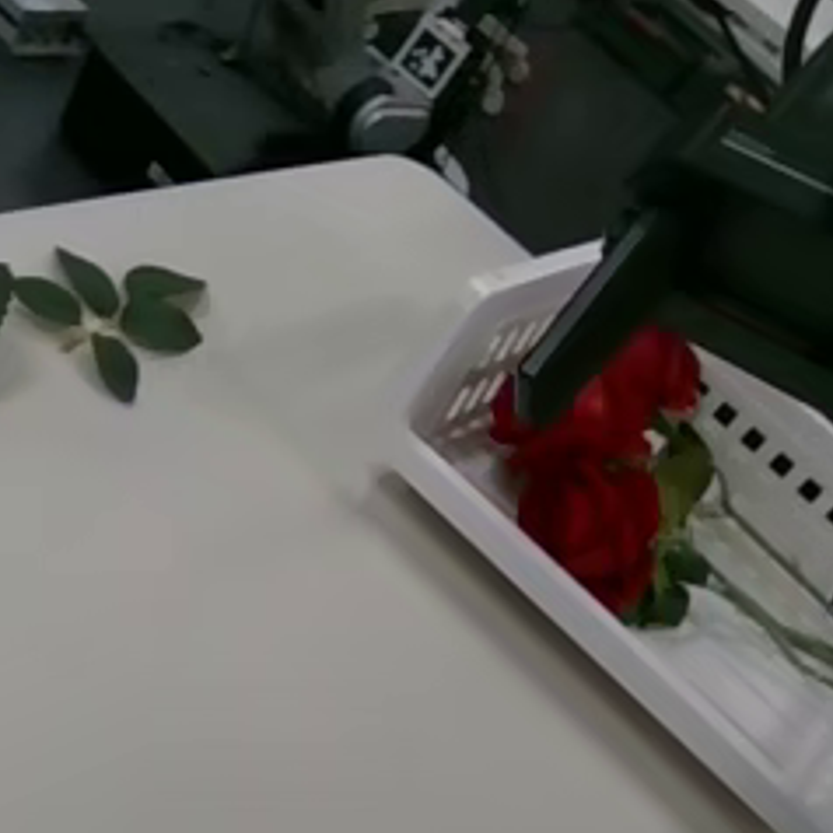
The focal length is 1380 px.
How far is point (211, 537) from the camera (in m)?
0.679
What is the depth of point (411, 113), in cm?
245.7
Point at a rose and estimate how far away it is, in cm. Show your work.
Pixel: (610, 530)
Edge pixels: (544, 463), (652, 562)
Apparent size = sqrt((652 - 544)^2 + (562 - 463)^2) = 147 px
Physical size ≈ 8.3 cm
Distance from the camera = focal length * physical size / apparent size = 1380 * 8.3 / 147 = 77.9 cm
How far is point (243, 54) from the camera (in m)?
2.628
